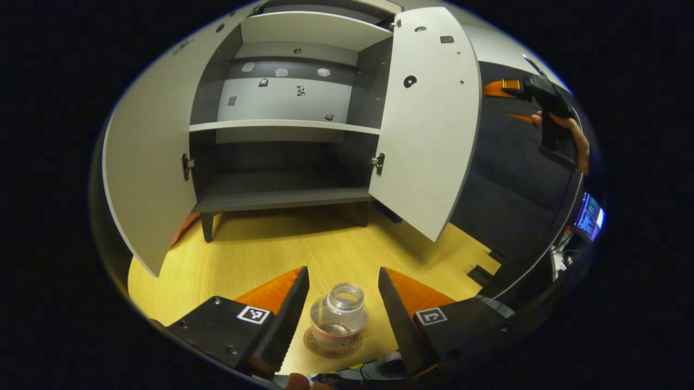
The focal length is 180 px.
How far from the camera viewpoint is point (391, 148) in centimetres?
37.3

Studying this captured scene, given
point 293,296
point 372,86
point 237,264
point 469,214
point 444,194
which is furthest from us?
point 469,214

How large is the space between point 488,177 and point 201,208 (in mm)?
1335

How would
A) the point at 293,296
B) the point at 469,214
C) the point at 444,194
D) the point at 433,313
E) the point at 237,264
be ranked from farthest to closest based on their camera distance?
the point at 469,214
the point at 237,264
the point at 444,194
the point at 293,296
the point at 433,313

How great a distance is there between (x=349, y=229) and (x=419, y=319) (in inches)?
16.75

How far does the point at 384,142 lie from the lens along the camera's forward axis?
1.299 ft

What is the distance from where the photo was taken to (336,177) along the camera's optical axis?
54.5cm

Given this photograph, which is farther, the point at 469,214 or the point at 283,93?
the point at 469,214

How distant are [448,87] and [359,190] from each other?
360 millimetres

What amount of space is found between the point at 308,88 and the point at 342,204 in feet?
1.664

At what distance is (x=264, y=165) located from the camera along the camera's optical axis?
54.8 centimetres

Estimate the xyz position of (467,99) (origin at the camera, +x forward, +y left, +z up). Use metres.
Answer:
(0.185, -0.197, 0.180)

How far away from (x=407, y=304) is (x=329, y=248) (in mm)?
333

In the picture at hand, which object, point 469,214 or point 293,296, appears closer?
point 293,296

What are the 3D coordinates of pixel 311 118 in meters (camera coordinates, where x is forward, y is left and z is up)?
(0.563, 0.128, 0.327)

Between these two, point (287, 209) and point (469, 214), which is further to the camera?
point (469, 214)

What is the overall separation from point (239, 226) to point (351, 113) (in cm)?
57.0

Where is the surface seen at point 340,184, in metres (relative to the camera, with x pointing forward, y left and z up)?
(0.496, 0.018, 0.042)

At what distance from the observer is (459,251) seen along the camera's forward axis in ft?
1.413

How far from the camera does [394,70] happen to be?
0.320m

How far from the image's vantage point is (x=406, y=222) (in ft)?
1.837

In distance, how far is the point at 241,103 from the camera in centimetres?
42.7

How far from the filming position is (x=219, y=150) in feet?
1.479
